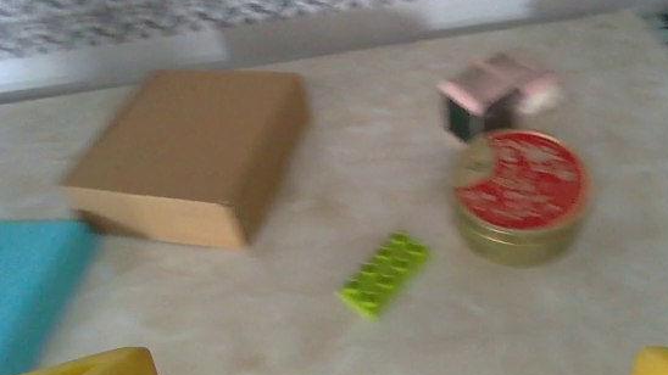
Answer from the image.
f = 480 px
how long is the green toy brick seen at column 380, row 278 actually, not in the image
(in inches)
close to 2.5 inches

Give your best guess for how wide the green toy brick seen at column 380, row 278 is. (in inches)
Close to 1.2 inches.

Does the brown cardboard box seen at column 185, row 168 fit in 10 inches of space side to side?
Yes.

